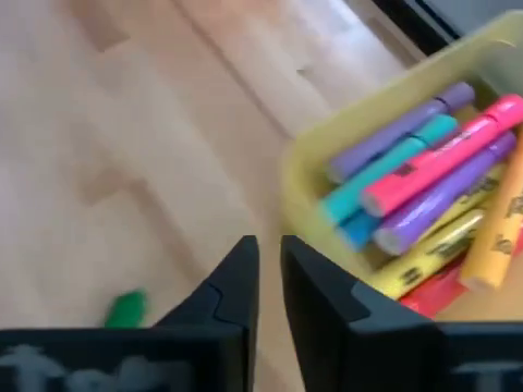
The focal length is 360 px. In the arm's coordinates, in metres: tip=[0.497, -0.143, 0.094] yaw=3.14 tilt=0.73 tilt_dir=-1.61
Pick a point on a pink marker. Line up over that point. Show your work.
Pink marker: at (462, 142)
Where the gripper would land: (256, 288)
Error right in the image ≈ 0.116 m
Error up in the image ≈ 0.077 m
Image right, in the arm's axes = (cos(yaw), sin(yaw)) = (cos(3.14), sin(3.14)) = (-1.000, 0.002)
Image up, in the arm's axes = (-sin(yaw), cos(yaw)) = (-0.002, -1.000)
Move = error right × image right + error up × image up = 0.116 × (-1.000, 0.002) + 0.077 × (-0.002, -1.000) = (-0.116, -0.077) m
New position = tip + move = (0.497, -0.143) + (-0.116, -0.077) = (0.381, -0.220) m
Distance to move = √((-0.116)² + (-0.077)²) = 0.139 m
Already lined up (within 0.02 m)? 0.139 ≥ 0.02, so no
